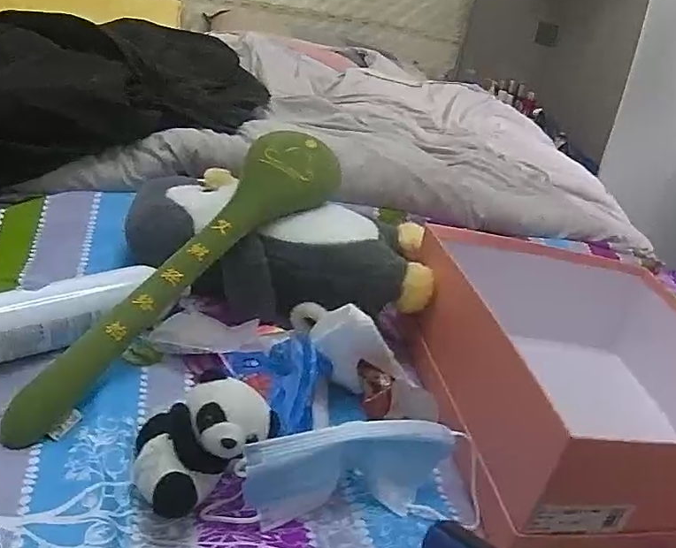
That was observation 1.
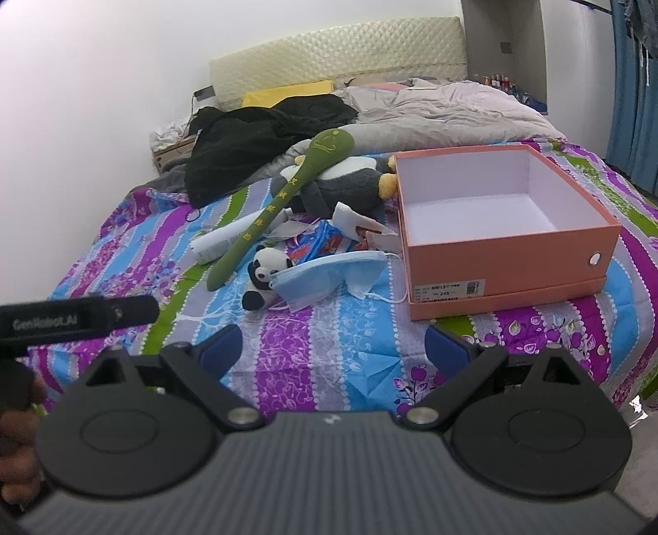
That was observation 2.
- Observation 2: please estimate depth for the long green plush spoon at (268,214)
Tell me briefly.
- Roughly 23.4 in.
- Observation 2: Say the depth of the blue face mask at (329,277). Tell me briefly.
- 17.9 in.
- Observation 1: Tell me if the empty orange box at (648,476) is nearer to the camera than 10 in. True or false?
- False.
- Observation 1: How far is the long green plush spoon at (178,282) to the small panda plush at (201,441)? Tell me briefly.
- It's about 7.5 in.
